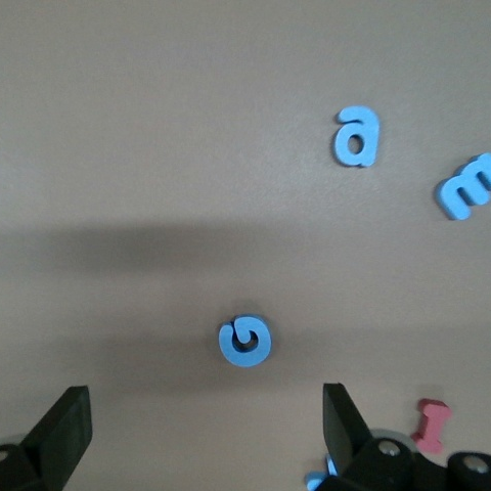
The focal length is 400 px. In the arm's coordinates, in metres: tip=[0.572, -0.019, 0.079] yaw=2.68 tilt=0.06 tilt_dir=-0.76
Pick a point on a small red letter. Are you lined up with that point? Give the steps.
Small red letter: at (432, 425)
Going straight down, the gripper lands at: (221, 332)
Error right in the picture ≈ 0.130 m
Error up in the picture ≈ -0.059 m
Picture right, in the arm's axes = (cos(yaw), sin(yaw)) = (cos(2.68), sin(2.68)) = (-0.895, 0.445)
Picture up, in the arm's axes = (-sin(yaw), cos(yaw)) = (-0.445, -0.895)
Move = error right * picture right + error up * picture up = 0.130 * (-0.895, 0.445) + (-0.059) * (-0.445, -0.895) = (-0.090, 0.111) m
Goal = tip + move = (0.572, -0.019) + (-0.090, 0.111) = (0.482, 0.092) m
Distance to move = sqrt((-0.090)^2 + 0.111^2) = 0.143 m
Lined up (within 0.02 m)? 0.143 >= 0.02, so no
